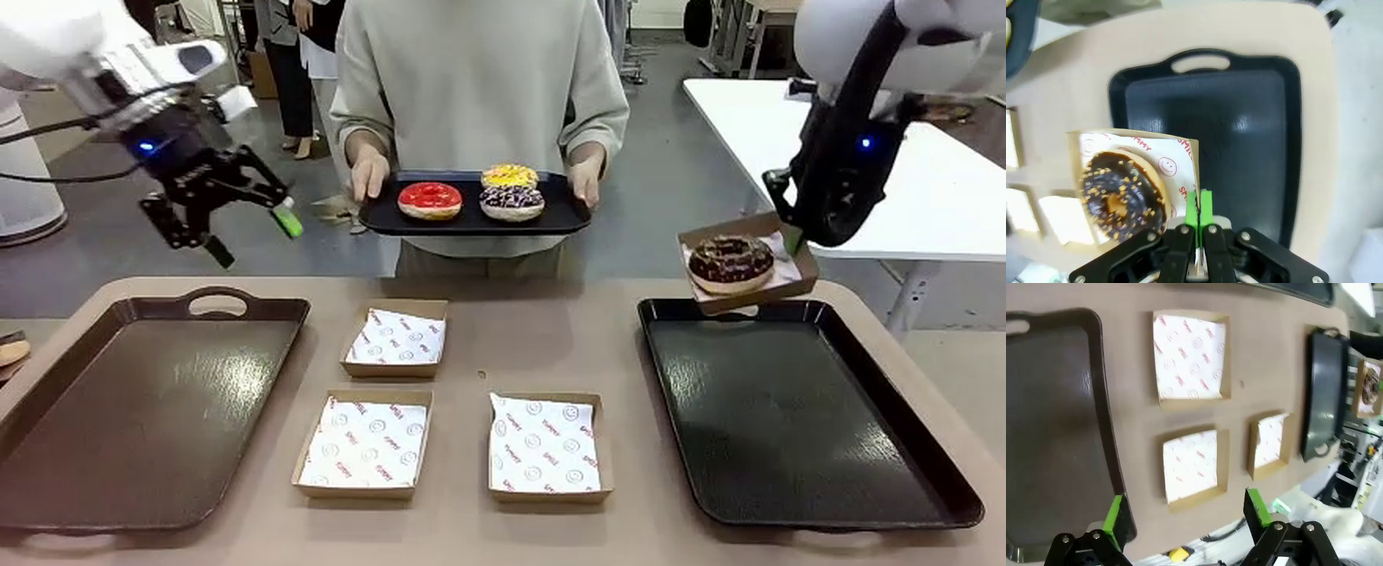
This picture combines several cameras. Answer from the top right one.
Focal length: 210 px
Compare the black tray at (1248, 118) with the dark chocolate donut at (1121, 194): which one is closer to the camera?
the dark chocolate donut
Guess how far point (1221, 172) is from the lens.
about 0.336 metres
What is the Euclidean distance between the dark chocolate donut at (1121, 194) and the cardboard box at (1182, 150)?
about 0.057 metres
Not the pixel distance, the real one: how far is point (1179, 264) from the black tray at (1248, 118)?
about 0.267 metres
Tell me how far into the scene point (1161, 180) sits, measured from the camera.
about 0.160 metres
Would you say point (1359, 218) or the cardboard box at (1182, 150) is farther from the camera?
point (1359, 218)
